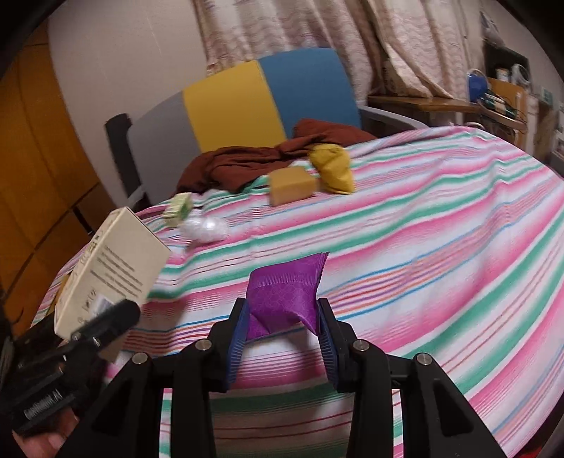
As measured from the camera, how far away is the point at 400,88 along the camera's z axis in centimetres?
78.2

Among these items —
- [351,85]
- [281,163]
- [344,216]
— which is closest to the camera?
[344,216]

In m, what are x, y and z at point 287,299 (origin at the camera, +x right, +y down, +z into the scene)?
(0.004, 0.028, 0.110)

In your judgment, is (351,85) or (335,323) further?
(351,85)

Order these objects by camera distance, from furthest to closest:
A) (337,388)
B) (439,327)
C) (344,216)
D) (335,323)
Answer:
1. (344,216)
2. (439,327)
3. (335,323)
4. (337,388)

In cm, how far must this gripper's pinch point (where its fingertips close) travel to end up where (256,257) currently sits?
11.5

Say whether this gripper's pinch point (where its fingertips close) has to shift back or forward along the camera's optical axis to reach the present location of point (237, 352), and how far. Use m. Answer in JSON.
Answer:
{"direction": "back", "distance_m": 0.045}

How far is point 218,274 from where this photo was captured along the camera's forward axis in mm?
232

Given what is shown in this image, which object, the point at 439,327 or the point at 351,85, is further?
the point at 351,85

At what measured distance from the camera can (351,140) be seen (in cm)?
53.7

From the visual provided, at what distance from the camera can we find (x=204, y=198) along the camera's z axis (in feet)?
1.369

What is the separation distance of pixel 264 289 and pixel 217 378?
66mm

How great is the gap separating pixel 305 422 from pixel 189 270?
215 mm

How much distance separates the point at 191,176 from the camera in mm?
448

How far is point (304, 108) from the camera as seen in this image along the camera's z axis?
80.3 cm

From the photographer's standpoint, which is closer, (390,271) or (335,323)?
(335,323)

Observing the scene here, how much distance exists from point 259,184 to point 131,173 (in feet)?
3.422

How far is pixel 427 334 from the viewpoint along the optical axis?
122mm

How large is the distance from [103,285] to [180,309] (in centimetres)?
11.7

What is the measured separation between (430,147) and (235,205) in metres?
0.406

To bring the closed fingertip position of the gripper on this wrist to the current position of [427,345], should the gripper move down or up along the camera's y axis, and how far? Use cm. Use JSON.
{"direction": "down", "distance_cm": 3.4}

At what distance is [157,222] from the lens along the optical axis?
40.8 centimetres

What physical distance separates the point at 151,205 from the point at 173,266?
909 mm

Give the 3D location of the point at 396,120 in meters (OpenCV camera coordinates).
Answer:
(0.406, -0.440, 0.587)

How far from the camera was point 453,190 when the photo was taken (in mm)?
226

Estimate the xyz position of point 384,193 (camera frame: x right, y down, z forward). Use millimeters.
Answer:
(142, -73, 267)

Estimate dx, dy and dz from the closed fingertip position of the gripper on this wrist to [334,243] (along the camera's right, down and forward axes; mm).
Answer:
(55, -39, 93)
